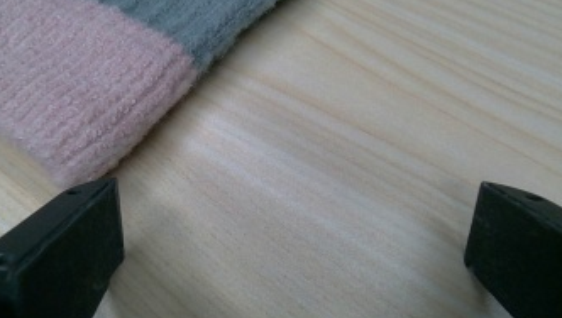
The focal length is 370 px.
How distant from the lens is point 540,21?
146mm

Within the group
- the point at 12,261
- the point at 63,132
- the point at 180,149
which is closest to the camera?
the point at 12,261

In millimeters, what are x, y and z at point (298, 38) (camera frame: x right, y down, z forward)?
(6, -44, 137)

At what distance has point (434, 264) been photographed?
0.325 ft

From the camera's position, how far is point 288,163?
0.112 meters

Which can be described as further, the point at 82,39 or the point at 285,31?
the point at 285,31

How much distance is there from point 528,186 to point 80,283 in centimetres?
12.0

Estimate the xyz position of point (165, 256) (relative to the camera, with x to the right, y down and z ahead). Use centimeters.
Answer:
(-3.1, 2.6, 9.6)

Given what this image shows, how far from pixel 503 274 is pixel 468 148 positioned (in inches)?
1.96

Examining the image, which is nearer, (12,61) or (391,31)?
(12,61)

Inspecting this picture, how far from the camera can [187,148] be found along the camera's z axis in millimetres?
112

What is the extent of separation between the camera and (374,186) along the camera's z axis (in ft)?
0.359

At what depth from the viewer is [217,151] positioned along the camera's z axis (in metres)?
0.112

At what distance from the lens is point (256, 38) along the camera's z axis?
13.6cm

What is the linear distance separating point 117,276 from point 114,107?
0.148 ft

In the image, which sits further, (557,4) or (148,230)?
(557,4)

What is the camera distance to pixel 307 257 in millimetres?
98

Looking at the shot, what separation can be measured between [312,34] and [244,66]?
2.9 cm

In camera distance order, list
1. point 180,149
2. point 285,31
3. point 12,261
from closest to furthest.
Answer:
point 12,261 → point 180,149 → point 285,31

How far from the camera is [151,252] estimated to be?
96mm

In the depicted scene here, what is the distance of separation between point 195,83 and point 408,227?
81 mm

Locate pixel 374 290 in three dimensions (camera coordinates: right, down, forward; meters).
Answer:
(0.024, 0.034, 0.095)
